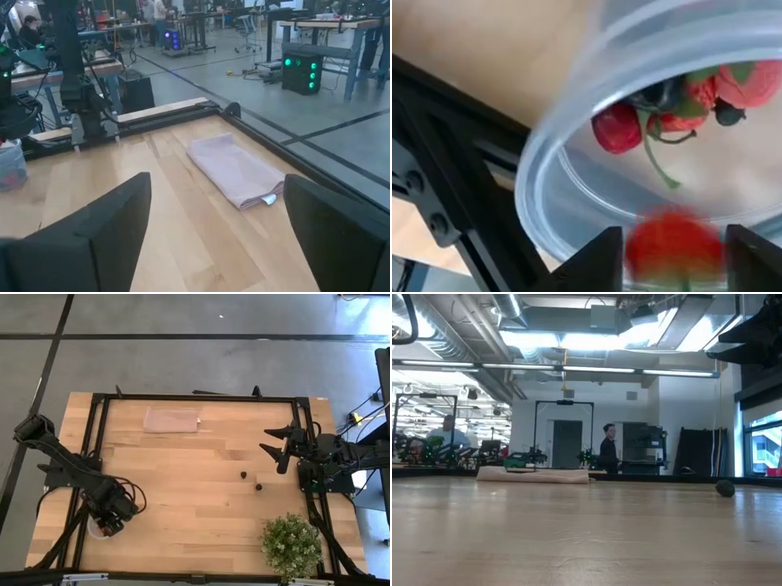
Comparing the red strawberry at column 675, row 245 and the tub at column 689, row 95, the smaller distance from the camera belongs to the red strawberry.
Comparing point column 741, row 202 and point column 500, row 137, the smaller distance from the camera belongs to point column 500, row 137.
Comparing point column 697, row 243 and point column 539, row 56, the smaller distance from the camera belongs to point column 697, row 243.
